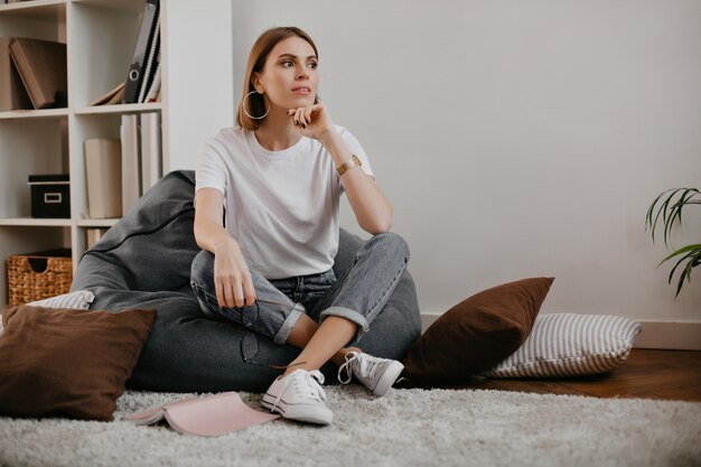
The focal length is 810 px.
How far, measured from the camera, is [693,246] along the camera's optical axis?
245 cm

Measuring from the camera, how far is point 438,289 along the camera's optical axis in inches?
121

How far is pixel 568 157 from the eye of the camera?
288 centimetres

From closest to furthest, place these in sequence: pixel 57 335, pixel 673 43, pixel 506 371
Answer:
pixel 57 335, pixel 506 371, pixel 673 43

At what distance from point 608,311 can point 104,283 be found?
1.72 m

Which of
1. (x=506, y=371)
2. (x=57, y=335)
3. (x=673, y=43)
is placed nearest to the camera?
(x=57, y=335)

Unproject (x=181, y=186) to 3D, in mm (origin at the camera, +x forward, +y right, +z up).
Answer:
(2645, -553, 154)

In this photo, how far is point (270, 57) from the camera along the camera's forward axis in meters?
2.20

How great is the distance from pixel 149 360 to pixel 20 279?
1534mm

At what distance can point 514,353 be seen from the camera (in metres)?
2.27

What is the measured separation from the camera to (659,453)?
1.47 metres

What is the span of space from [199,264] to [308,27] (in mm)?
1535

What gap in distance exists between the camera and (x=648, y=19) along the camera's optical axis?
2750 mm

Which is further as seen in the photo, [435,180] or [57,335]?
[435,180]

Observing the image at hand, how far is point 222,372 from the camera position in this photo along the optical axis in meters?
2.01

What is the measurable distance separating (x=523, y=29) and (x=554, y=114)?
0.33m

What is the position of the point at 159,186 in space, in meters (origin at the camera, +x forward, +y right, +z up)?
(2.69, -0.64, 0.16)

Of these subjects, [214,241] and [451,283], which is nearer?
[214,241]

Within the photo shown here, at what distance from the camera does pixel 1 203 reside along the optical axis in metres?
3.38

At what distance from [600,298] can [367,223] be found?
1166mm

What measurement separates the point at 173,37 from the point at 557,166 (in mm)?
1472

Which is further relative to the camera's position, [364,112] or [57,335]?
[364,112]

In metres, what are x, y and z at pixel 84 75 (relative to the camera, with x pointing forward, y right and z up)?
(3.19, -1.05, 0.63)
